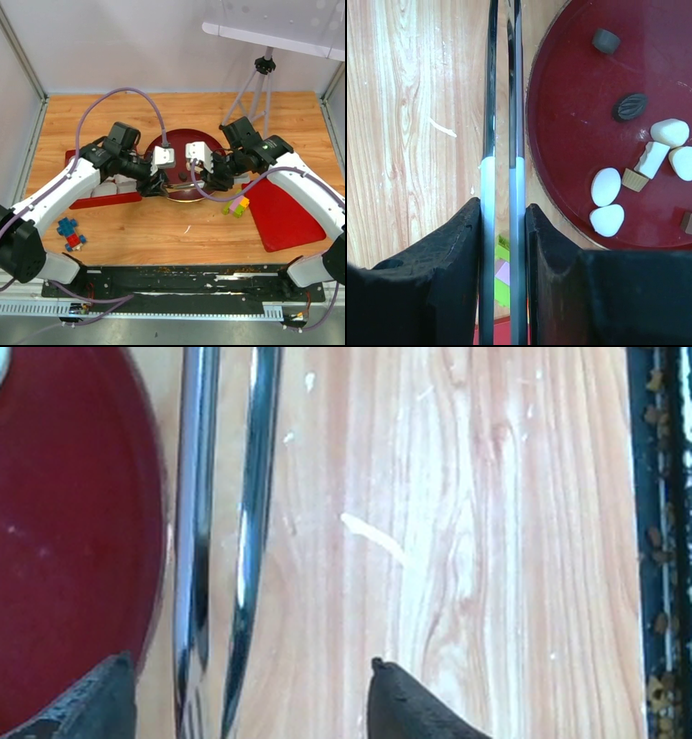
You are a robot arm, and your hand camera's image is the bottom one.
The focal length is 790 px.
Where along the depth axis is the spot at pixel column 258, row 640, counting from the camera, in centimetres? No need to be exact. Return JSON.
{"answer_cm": 31}

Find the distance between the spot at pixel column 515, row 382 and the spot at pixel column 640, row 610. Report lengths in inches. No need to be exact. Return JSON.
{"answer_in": 4}

